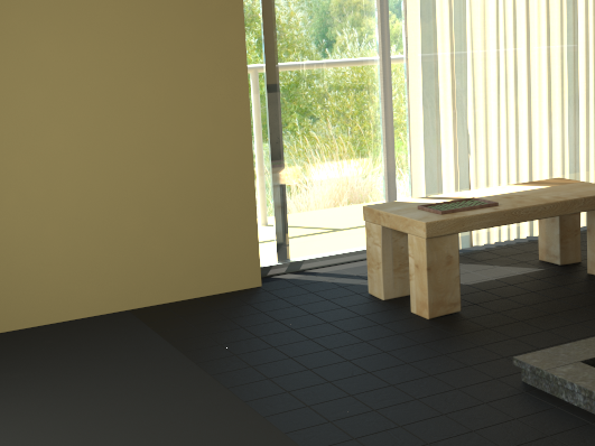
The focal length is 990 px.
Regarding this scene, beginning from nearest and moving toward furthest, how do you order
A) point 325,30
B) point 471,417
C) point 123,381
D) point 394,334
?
point 471,417 < point 123,381 < point 394,334 < point 325,30

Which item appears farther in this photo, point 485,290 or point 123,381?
point 485,290

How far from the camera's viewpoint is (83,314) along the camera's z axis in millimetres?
4377

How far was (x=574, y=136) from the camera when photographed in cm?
536

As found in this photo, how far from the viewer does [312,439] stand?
2.92 metres

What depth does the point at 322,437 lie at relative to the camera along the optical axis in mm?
2933

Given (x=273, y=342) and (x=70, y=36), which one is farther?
(x=70, y=36)

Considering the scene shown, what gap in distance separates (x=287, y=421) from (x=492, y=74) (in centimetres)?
265

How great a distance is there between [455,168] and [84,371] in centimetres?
223

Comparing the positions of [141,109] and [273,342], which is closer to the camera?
[273,342]

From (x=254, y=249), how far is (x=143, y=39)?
109 centimetres

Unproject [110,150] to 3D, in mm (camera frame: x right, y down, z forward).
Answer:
(-798, -311, 4318)

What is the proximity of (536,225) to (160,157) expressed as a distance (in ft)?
6.93

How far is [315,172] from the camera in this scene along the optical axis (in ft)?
16.2

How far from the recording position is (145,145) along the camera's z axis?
438 cm

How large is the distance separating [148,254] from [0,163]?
745 millimetres

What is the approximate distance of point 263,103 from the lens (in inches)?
188

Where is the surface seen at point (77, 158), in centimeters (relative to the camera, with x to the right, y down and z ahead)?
(-92, -27, 427)

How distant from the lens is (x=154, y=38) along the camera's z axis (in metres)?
4.32

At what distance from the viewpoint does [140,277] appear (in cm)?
446

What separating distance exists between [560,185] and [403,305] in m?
1.01

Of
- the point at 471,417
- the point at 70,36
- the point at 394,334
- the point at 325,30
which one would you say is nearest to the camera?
the point at 471,417

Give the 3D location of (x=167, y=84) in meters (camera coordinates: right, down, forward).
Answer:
(-0.57, -0.61, 4.38)
